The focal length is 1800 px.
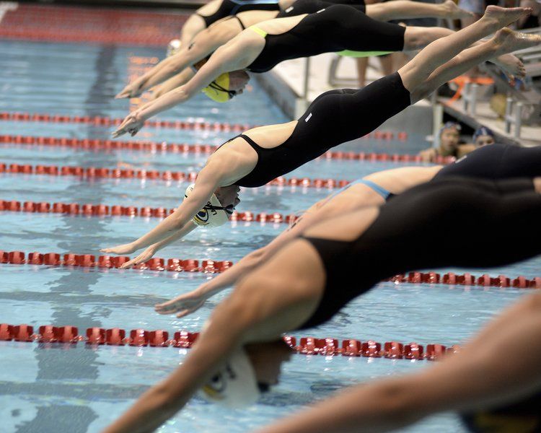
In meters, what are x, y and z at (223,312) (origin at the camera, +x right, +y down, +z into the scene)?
(-0.10, 0.20, 3.71)

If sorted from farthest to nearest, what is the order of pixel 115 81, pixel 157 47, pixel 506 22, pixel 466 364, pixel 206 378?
pixel 157 47, pixel 115 81, pixel 506 22, pixel 206 378, pixel 466 364

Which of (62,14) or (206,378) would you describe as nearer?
(206,378)

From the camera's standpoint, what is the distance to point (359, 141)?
18.6 meters

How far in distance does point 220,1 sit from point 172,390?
9093 mm

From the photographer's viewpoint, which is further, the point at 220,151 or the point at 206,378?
the point at 220,151

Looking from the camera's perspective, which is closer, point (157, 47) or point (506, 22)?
point (506, 22)

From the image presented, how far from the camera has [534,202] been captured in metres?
4.29

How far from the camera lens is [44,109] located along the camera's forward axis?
19.5 m

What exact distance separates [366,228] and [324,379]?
131 inches

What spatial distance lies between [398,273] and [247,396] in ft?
1.50

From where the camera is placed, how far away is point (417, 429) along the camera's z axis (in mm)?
6539

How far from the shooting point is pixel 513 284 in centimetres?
1014

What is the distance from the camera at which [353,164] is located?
54.1 ft

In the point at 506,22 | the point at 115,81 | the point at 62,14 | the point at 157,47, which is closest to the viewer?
the point at 506,22

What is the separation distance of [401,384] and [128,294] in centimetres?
646

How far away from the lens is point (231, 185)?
8789 mm

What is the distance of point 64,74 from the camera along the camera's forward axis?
2412 centimetres

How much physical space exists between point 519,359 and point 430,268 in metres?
1.30

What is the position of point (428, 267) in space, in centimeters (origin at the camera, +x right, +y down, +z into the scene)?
(37, 12, 421)

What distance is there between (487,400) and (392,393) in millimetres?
163

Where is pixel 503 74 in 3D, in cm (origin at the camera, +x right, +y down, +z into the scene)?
(211, -129, 1636)

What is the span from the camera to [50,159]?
15.6 m
